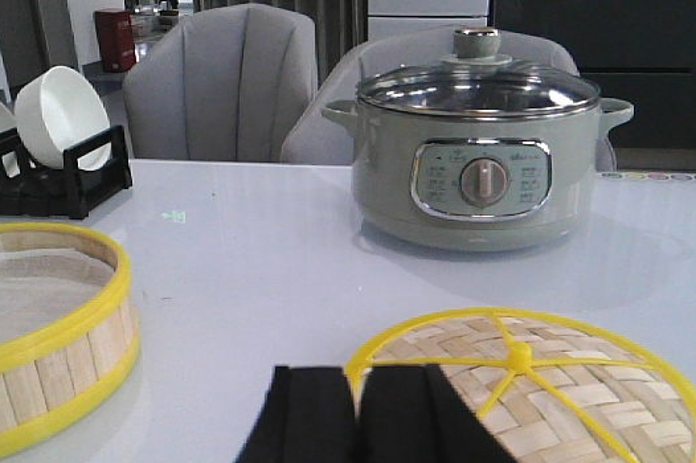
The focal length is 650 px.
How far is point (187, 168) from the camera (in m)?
0.879
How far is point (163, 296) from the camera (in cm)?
54.8
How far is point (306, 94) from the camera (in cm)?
137.4
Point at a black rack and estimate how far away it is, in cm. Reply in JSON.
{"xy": [41, 191], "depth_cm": 72.5}
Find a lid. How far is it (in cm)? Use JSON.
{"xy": [520, 87], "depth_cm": 59.8}
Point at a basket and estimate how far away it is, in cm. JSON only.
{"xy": [588, 409], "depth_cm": 35.3}
